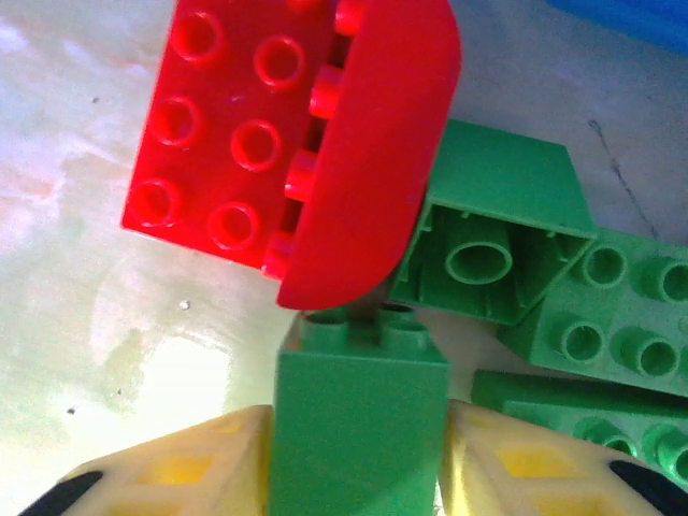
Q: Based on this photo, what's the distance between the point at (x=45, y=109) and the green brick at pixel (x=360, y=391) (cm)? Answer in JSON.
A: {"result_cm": 10.0}
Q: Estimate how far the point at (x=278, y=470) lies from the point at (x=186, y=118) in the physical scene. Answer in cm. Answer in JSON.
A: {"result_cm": 6.9}
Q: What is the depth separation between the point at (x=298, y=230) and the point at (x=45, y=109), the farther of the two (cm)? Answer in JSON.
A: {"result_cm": 2.8}
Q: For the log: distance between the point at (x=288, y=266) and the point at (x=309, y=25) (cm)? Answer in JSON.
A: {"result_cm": 4.5}
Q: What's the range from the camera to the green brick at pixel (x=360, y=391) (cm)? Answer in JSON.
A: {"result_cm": 7.8}
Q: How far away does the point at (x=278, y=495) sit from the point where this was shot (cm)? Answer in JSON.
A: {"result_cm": 8.0}
